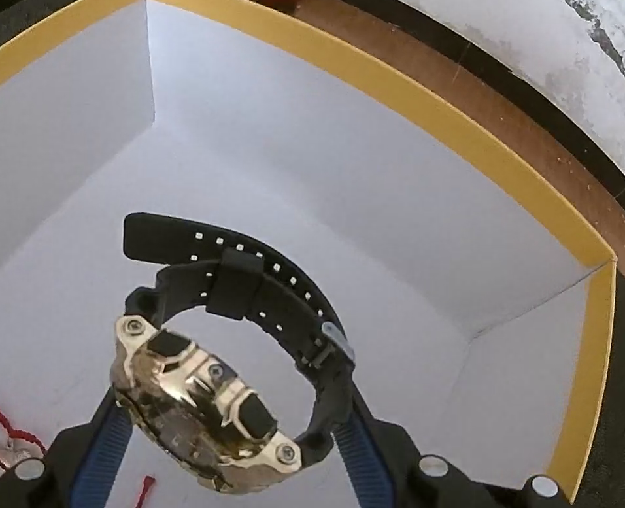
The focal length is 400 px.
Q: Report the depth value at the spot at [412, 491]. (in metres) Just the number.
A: 0.068
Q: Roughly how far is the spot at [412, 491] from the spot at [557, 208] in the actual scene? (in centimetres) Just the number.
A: 12.3
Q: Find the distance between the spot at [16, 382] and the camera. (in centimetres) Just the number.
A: 14.5
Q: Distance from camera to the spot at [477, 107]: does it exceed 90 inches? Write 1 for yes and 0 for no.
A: 0
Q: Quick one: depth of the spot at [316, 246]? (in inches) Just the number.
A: 8.7
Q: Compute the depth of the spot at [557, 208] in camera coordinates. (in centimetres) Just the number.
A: 13.8
